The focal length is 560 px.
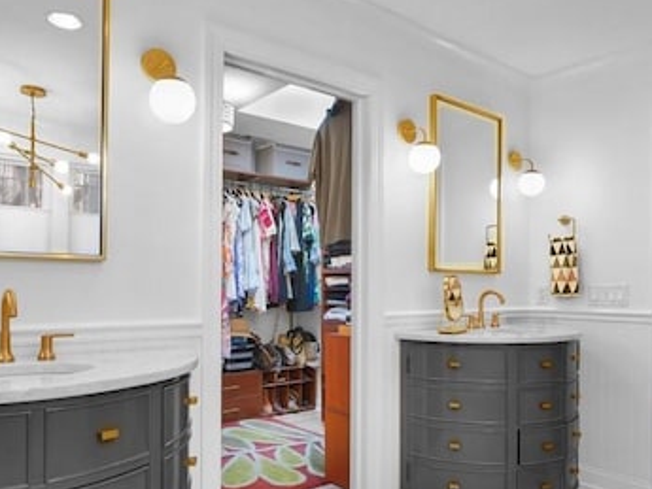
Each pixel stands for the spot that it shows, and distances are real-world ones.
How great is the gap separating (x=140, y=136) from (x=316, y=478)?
7.60 feet

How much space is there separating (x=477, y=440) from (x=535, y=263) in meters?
1.45

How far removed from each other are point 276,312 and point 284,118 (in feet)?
6.04

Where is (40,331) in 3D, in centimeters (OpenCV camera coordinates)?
(-91, 28, 175)

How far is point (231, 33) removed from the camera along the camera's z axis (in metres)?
2.29

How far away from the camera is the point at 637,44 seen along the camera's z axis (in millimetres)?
3153

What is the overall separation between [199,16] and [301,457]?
110 inches

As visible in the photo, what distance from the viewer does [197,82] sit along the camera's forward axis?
2196mm

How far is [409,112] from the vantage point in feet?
9.75

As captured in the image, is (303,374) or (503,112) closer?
(503,112)

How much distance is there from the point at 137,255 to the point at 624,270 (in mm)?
2609

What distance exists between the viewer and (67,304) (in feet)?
5.99

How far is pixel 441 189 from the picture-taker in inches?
122

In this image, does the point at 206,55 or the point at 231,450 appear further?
the point at 231,450

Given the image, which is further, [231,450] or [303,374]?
[303,374]

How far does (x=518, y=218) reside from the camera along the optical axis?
3.57 metres

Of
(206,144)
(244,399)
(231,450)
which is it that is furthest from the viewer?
(244,399)

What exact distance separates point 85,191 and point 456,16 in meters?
1.99

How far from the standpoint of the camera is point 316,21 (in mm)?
2606

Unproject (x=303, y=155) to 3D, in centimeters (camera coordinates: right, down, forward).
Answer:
(-22, -81, 529)

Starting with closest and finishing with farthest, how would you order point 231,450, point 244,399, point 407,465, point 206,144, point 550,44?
point 206,144 → point 407,465 → point 550,44 → point 231,450 → point 244,399

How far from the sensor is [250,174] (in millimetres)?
4956

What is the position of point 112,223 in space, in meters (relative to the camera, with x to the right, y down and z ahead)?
(-0.74, -0.07, 1.94)
